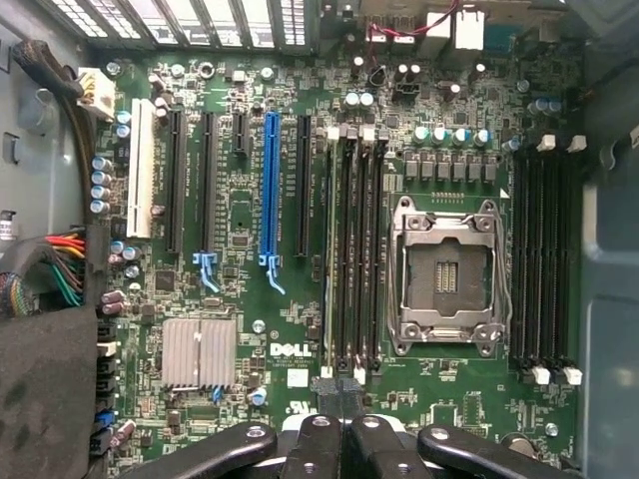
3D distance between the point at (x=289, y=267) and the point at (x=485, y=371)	0.15 meters
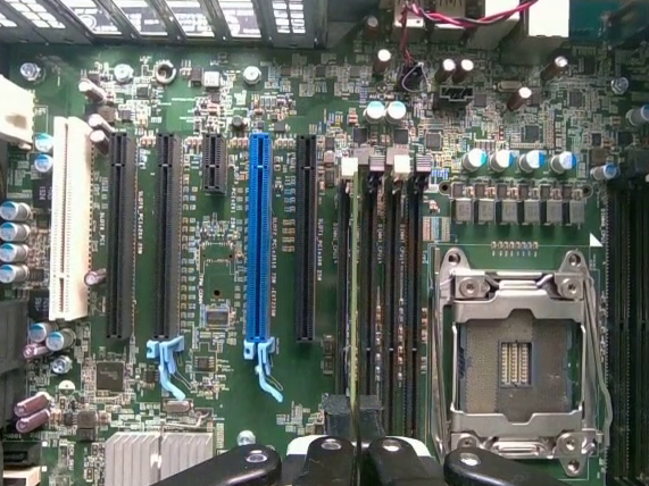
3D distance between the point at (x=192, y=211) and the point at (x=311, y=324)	0.07 meters
